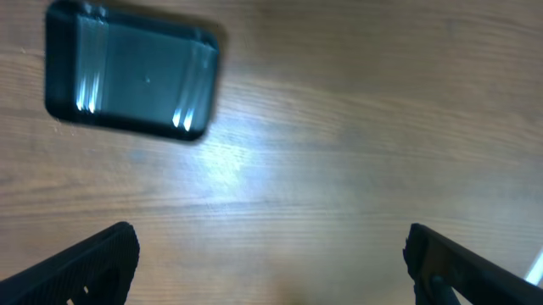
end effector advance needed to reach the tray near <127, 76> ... 270mm
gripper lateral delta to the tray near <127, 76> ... 181mm left
